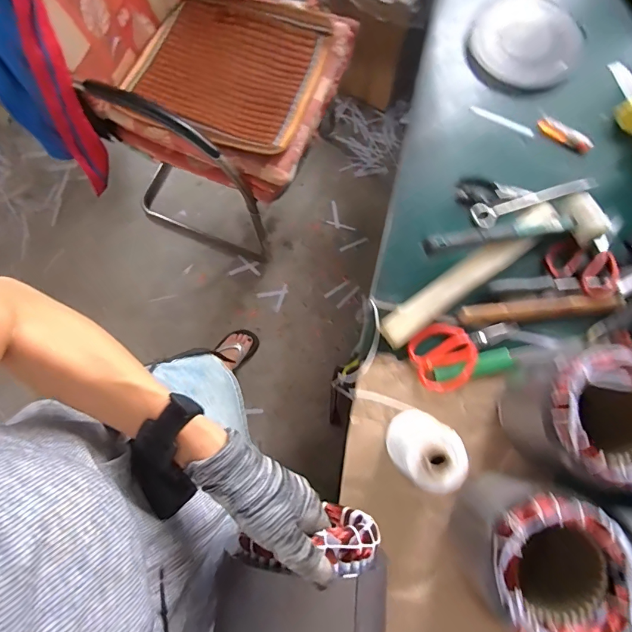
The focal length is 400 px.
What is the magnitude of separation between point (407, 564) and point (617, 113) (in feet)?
2.613

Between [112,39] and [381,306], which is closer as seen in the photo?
[381,306]

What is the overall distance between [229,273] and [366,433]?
947mm

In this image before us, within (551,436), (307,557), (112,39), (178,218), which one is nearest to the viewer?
(307,557)

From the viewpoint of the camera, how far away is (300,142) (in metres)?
0.918

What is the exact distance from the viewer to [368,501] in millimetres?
555

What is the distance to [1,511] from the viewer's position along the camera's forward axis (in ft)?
0.571

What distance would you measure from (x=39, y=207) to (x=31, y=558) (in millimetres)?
1580

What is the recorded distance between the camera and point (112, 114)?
0.888 meters

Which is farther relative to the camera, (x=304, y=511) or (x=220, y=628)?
(x=220, y=628)

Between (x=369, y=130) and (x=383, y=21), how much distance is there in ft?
1.245

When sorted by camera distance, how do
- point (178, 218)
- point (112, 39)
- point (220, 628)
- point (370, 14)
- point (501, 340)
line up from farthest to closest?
point (178, 218) > point (370, 14) > point (112, 39) > point (501, 340) > point (220, 628)

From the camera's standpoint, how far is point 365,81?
136.7 cm

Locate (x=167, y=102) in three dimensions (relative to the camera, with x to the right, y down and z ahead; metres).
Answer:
(-0.344, -0.494, 0.915)

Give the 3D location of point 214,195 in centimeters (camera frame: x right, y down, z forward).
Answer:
(-36.4, -43.0, 141.6)

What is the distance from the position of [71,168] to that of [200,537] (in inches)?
58.37

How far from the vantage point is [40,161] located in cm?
142.9

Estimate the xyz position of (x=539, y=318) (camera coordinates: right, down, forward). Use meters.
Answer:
(0.337, 0.003, 0.596)

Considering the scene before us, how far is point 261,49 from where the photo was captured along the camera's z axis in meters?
0.963

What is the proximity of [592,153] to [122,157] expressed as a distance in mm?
1431

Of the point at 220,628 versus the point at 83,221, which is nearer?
the point at 220,628

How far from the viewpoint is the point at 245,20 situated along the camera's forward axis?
3.181 feet

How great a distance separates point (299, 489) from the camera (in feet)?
1.062
